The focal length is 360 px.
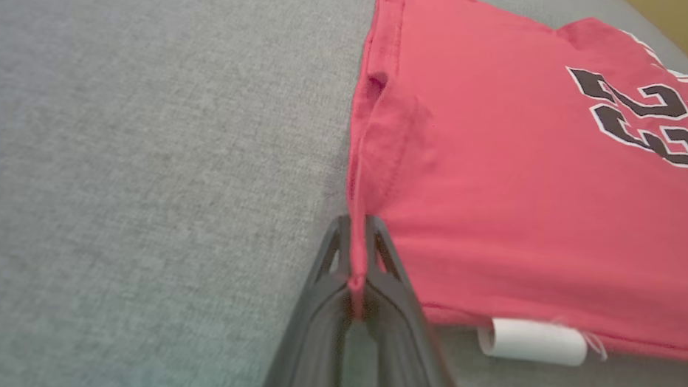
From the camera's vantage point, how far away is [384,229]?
0.315ft

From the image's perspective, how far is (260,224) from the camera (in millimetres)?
114

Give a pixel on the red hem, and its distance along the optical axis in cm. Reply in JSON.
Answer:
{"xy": [370, 137], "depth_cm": 13.3}

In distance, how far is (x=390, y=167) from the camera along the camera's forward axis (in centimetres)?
13.3

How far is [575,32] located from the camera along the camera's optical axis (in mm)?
314

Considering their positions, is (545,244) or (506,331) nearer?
(506,331)

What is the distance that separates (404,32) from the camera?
0.723ft

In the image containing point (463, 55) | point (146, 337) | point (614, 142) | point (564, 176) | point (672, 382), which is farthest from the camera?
point (463, 55)

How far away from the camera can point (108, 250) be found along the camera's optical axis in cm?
9.8

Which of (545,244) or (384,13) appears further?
(384,13)

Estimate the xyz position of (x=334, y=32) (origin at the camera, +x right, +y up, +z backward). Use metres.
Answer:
(-0.005, 0.087, -0.197)

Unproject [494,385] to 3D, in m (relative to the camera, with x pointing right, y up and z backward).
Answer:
(0.043, -0.055, -0.101)

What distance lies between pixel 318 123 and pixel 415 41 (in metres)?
0.11

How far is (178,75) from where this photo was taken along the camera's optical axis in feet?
0.47

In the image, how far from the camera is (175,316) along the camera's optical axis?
0.09 metres

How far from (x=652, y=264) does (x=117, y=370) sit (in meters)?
0.18

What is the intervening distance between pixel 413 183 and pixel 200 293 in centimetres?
8.0

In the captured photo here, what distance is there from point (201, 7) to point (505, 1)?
50.6 cm
